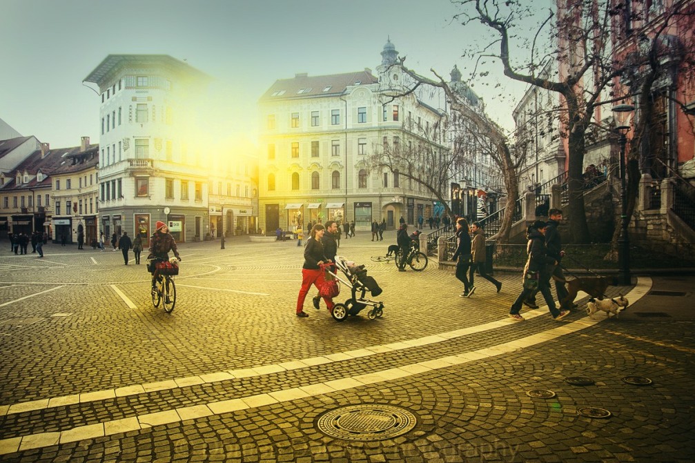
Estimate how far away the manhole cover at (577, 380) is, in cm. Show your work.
Endpoints: (564, 381), (594, 381)
Physical size ≈ 32.8 cm
Apparent size = 594 - 564 = 30 px
Focal length ≈ 490 px
Distance = focal length × physical size / apparent size = 490 × 32.8 / 30 = 535.7 cm
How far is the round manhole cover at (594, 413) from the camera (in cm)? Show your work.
Endpoints: (577, 411), (612, 414)
Physical size ≈ 32.8 cm
Apparent size = √((612 - 577)² + (414 - 411)²) = 35 px
Distance = focal length × physical size / apparent size = 490 × 32.8 / 35 = 459.2 cm
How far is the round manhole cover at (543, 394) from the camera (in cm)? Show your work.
Endpoints: (526, 393), (556, 395)
Physical size ≈ 31.8 cm
Apparent size = √((556 - 526)² + (395 - 393)²) = 30 px
Distance = focal length × physical size / apparent size = 490 × 31.8 / 30 = 519.4 cm
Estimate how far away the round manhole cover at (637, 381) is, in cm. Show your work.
Endpoints: (622, 380), (652, 382)
Physical size ≈ 33.8 cm
Apparent size = √((652 - 622)² + (382 - 380)²) = 30 px
Distance = focal length × physical size / apparent size = 490 × 33.8 / 30 = 552.1 cm
